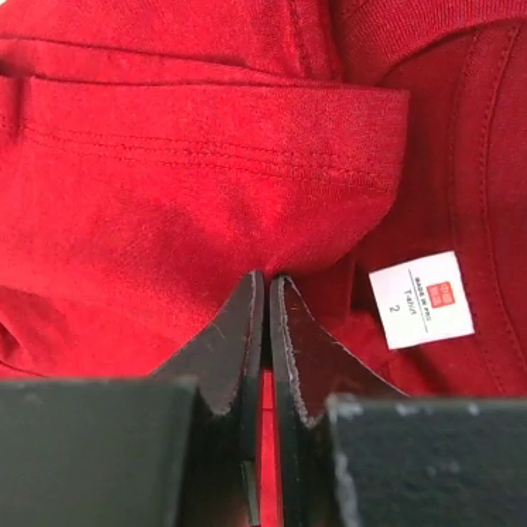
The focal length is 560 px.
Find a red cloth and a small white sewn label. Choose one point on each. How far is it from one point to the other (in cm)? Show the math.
Red cloth: pixel (294, 74), depth ≈ 15.3 cm
Small white sewn label: pixel (420, 295), depth ≈ 16.3 cm
Offset across the image ≈ 7.3 cm
Depth offset = 16.3 - 15.3 = 1.0 cm
Straight-line distance = sqrt(offset across the image^2 + depth offset^2) = sqrt(7.3^2 + 1.0^2) = 7.4 cm
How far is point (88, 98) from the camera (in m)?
0.190
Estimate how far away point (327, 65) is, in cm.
14.8
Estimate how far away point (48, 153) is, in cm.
20.5
